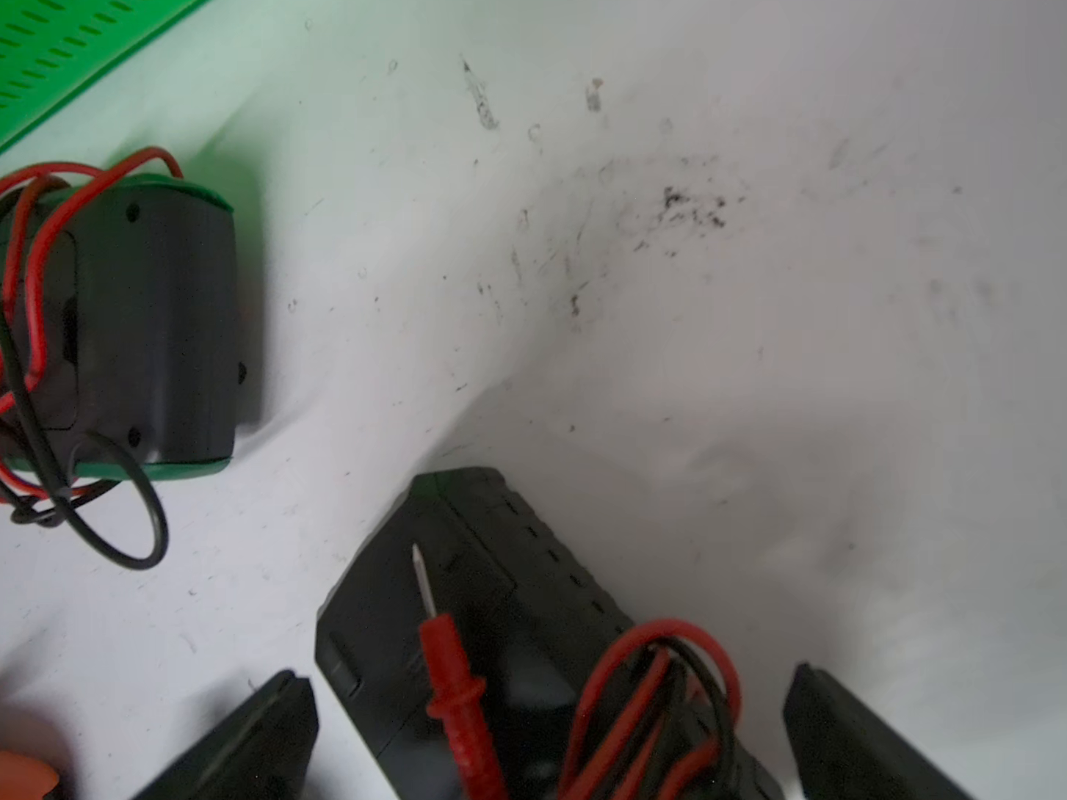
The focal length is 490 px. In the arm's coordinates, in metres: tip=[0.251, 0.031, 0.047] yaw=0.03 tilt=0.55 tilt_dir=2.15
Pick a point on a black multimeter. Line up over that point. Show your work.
Black multimeter: pixel (448, 586)
Where the gripper would land: (548, 694)
Gap right in the picture ≈ -0.023 m
Gap up in the picture ≈ 0.017 m
Picture right, in the arm's axes = (cos(yaw), sin(yaw)) = (cos(0.03), sin(0.03)) = (1.000, 0.030)
Picture up, in the arm's axes = (-sin(yaw), cos(yaw)) = (-0.030, 1.000)
Move = gap right · picture right + gap up · picture up = -0.023 · (1.000, 0.030) + 0.017 · (-0.030, 1.000) = (-0.024, 0.016) m
Target = tip + move = (0.251, 0.031) + (-0.024, 0.016) = (0.227, 0.047) m
Distance to move = √((-0.024)² + 0.016²) = 0.029 m
Lined up already (within 0.02 m)? 0.029 ≥ 0.02, so no
